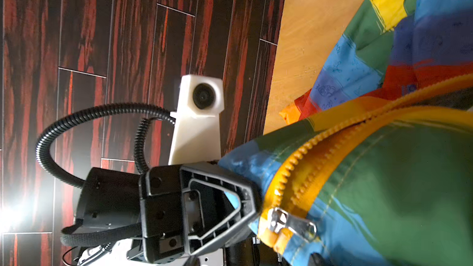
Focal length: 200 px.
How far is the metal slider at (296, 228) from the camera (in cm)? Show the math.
Physical span ≈ 2.4 cm
Edges: (268, 216), (314, 236)
Span in pixels = √((314 - 268)² + (236 - 216)²) = 50 px
Depth = focal length · physical span / span in pixels = 200 · 2.4 / 50 = 9.6 cm
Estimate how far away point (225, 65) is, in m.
0.709
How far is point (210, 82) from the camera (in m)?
0.180
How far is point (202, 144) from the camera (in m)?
0.194
